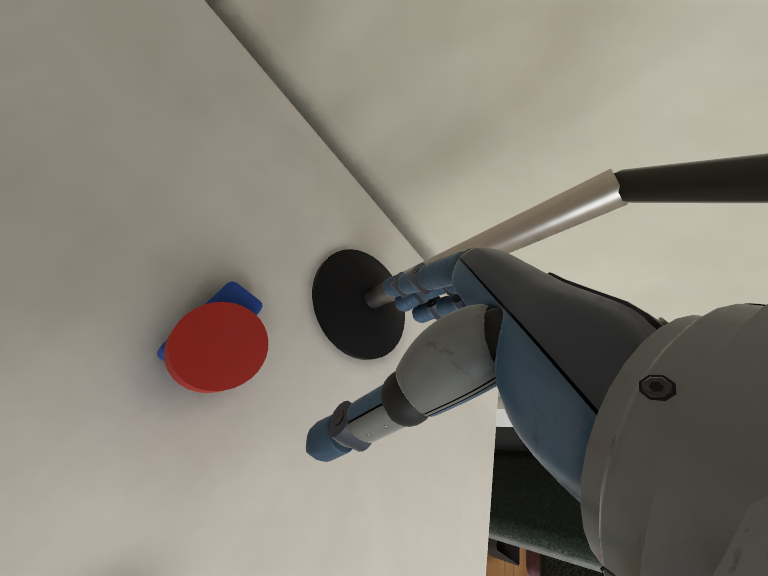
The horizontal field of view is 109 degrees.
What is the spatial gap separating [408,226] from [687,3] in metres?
0.493

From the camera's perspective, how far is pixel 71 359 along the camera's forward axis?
235 mm

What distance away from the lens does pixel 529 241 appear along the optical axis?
0.289m

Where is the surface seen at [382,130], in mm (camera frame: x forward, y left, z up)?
(539, 3, 312)

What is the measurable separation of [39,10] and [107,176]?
0.202m

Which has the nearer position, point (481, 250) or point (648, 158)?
point (481, 250)

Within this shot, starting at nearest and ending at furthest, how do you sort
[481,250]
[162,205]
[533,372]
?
[533,372] < [481,250] < [162,205]

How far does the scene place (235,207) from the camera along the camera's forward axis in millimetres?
382

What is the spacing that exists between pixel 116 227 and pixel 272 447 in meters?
0.293

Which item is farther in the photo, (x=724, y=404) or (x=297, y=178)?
(x=297, y=178)

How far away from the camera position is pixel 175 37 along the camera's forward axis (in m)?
0.404

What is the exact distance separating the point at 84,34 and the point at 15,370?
1.267ft

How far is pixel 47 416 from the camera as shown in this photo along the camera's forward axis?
217mm

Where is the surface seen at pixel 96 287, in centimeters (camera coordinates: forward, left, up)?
(26.0, 27.4, 0.0)

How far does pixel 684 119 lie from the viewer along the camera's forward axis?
0.389 m

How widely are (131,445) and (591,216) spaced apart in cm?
46.6

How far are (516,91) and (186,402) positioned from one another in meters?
0.613

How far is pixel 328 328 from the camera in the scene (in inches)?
16.11

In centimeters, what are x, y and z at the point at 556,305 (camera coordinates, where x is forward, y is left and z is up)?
(6.5, -4.1, -0.4)

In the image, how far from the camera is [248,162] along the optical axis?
0.420 meters

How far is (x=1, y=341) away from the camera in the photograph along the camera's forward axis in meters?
0.214

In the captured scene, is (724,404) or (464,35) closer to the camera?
(724,404)

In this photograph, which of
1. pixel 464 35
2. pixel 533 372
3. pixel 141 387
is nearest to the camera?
pixel 533 372
